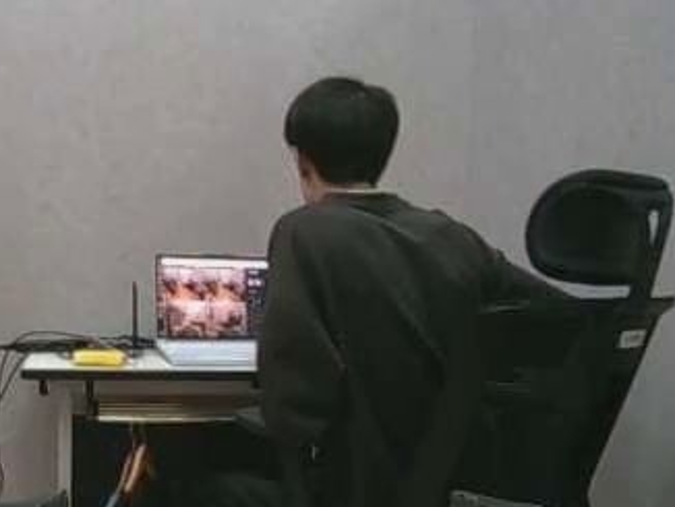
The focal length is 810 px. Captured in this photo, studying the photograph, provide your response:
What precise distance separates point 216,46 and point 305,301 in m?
1.267

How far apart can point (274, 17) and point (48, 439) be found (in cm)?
138.3

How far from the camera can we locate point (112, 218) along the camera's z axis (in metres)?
2.266

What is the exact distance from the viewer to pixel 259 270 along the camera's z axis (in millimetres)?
2161

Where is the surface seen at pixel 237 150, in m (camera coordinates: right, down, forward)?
(-0.294, -0.299, 2.370)

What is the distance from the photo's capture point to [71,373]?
1737mm

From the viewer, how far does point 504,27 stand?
2396 mm

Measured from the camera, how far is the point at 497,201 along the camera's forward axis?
238.5 cm

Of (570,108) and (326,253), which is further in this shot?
(570,108)

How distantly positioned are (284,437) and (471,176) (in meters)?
1.407

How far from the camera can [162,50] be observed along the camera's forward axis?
7.567 feet

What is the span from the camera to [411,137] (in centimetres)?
249.4

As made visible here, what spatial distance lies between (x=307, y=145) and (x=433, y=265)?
11.90 inches

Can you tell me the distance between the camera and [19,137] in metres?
2.191

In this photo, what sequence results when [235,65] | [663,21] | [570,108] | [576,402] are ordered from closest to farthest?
[576,402], [663,21], [570,108], [235,65]

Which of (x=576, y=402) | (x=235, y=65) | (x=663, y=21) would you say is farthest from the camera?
(x=235, y=65)

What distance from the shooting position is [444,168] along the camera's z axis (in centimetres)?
255.9

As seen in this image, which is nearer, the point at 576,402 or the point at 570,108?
the point at 576,402

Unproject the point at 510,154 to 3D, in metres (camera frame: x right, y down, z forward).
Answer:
(0.465, -0.268, 2.335)

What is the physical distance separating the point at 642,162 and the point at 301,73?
1025 mm

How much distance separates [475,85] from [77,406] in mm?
1492

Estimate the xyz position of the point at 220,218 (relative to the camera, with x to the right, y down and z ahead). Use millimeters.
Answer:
(-342, -102, 2358)

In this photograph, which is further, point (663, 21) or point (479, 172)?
point (479, 172)
